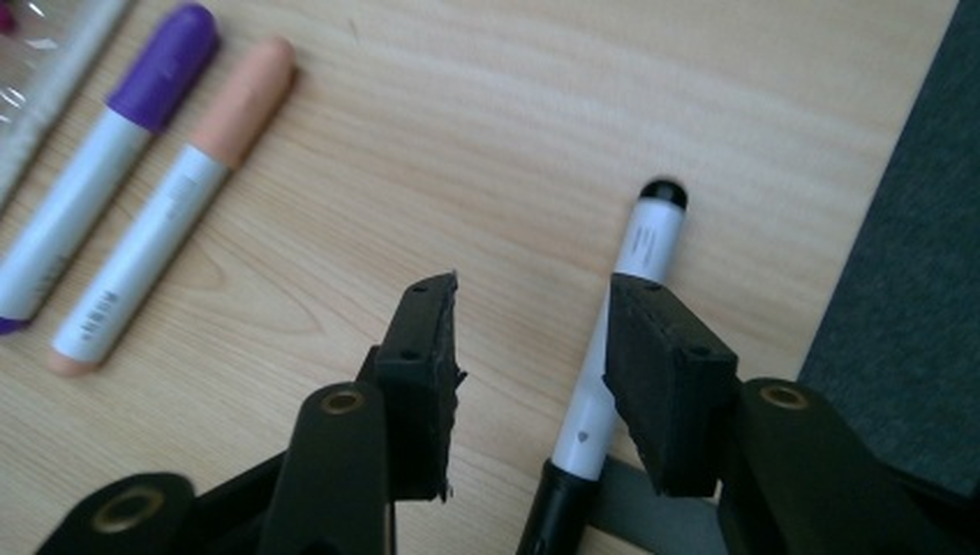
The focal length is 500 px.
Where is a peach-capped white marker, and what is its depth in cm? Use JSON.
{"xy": [253, 91], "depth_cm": 16.9}
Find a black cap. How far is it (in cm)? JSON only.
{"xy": [662, 190], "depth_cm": 15.2}
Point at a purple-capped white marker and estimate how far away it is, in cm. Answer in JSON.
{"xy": [149, 95], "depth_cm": 17.2}
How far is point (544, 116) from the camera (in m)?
0.17
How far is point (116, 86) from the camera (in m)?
0.19
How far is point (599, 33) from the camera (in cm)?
16.9
